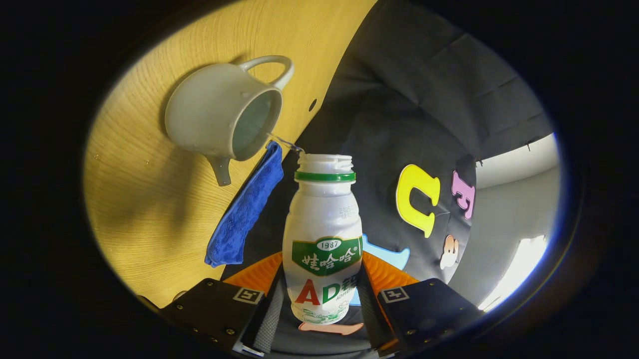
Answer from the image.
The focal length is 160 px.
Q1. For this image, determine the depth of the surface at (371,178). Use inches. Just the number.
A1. 22.9

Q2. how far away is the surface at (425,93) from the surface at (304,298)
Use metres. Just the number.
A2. 0.891

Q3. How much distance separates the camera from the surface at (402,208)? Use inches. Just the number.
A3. 22.3

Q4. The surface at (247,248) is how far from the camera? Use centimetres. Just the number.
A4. 45.2

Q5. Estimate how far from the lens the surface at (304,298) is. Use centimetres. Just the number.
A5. 8.9

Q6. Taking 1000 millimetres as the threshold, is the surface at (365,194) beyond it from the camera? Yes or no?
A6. No

